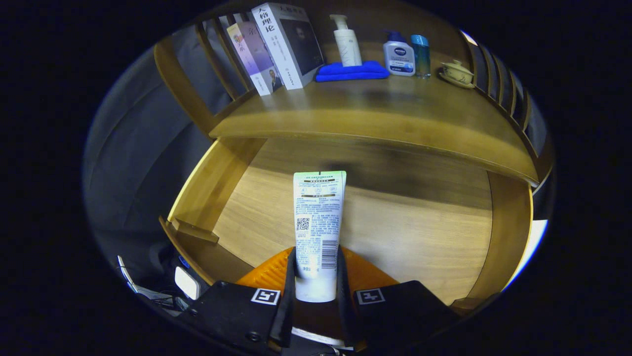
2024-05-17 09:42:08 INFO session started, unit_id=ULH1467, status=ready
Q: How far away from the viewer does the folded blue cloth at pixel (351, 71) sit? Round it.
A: around 9 in
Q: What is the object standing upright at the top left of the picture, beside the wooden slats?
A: It is a pair of books.
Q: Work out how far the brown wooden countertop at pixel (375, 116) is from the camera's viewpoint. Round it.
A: around 6 in
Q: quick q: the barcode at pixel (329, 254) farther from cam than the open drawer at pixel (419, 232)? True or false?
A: false
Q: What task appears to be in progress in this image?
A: Moving a tube with a gripper
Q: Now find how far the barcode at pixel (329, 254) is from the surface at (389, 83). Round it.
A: around 11 in
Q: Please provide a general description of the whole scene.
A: A gripper with dark jaws holds a white tube printed with small text above an open, empty wooden drawer. On the wooden surface behind it are two books, a pump bottle on a folded blue cloth, other bottles and a small tan object. The view is circular and surrounded by black, as from a wide-angle lens.
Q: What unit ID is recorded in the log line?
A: ULH1467
